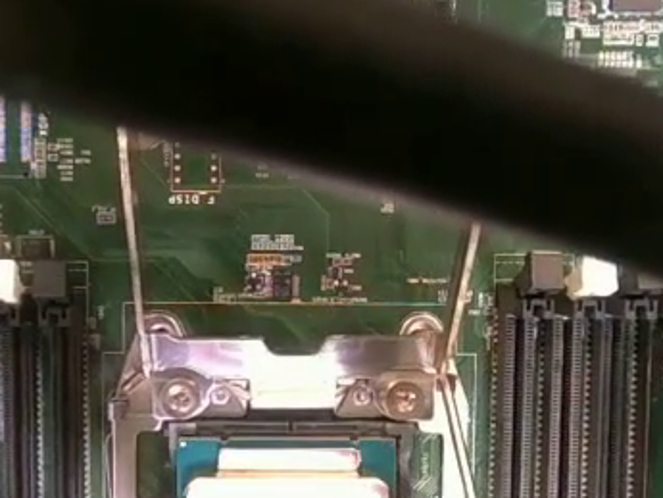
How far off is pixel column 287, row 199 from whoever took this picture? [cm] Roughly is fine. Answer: Around 16 cm.
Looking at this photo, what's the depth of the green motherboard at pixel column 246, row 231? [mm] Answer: Maybe 160 mm.
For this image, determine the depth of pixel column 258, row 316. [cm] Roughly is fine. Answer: Approximately 16 cm.
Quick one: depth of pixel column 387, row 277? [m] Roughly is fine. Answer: It's 0.16 m away.
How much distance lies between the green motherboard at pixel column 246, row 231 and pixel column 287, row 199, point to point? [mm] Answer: Straight line: 11 mm.
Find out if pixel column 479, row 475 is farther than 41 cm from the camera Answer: nope
